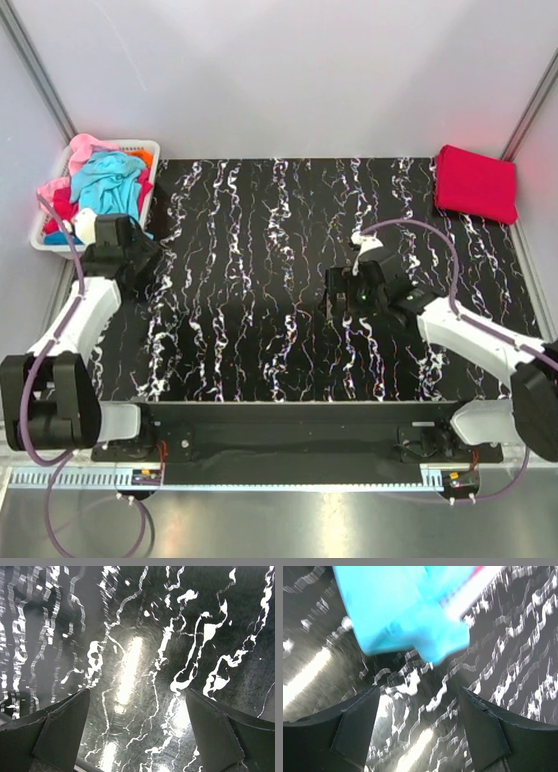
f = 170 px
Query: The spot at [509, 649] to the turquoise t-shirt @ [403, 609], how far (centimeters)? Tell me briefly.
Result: Measured in 3D, the distance from the spot at [509, 649] to the turquoise t-shirt @ [403, 609] is 27.4 cm.
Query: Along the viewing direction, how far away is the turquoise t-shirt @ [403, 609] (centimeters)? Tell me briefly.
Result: Relative to the camera, the turquoise t-shirt @ [403, 609] sits at a depth of 14.3 cm.
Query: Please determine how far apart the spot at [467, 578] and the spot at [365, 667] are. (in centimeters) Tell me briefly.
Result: The 3D distance between the spot at [467, 578] and the spot at [365, 667] comes to 17.1 cm.
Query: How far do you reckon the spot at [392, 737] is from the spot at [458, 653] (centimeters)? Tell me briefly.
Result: Between the spot at [392, 737] and the spot at [458, 653], the distance is 17.6 cm.
